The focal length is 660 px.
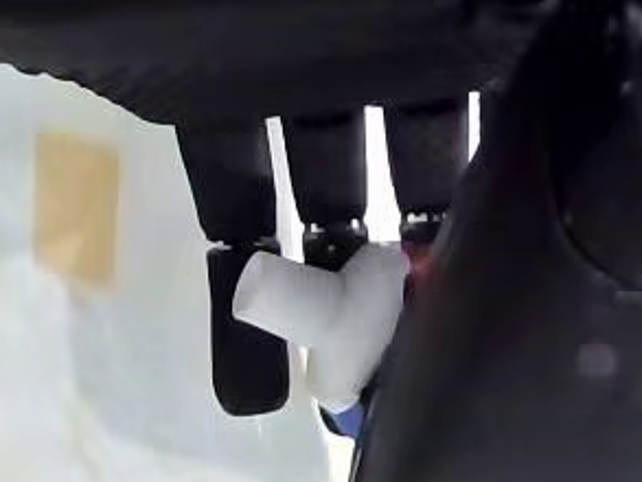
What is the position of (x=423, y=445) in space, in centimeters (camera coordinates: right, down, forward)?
(1.2, 2.4, 7.5)

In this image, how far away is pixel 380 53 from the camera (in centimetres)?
7.0

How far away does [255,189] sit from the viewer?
0.429 feet

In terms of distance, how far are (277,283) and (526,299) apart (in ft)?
0.223

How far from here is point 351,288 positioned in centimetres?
11.5

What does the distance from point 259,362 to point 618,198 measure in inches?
3.65

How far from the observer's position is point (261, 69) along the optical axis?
0.245ft

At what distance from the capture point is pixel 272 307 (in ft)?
0.393

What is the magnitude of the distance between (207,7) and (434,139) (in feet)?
0.260

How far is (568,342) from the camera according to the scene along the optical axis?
5.8 cm

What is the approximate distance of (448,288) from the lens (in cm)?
6.7

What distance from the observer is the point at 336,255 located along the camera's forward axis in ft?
0.456

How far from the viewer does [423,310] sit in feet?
0.236

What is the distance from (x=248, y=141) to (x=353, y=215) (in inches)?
1.10

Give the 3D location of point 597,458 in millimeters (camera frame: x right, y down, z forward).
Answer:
(29, 23, 65)

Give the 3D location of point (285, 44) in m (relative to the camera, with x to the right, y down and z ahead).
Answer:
(-0.003, -0.020, 0.068)

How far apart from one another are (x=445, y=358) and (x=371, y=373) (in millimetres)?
46
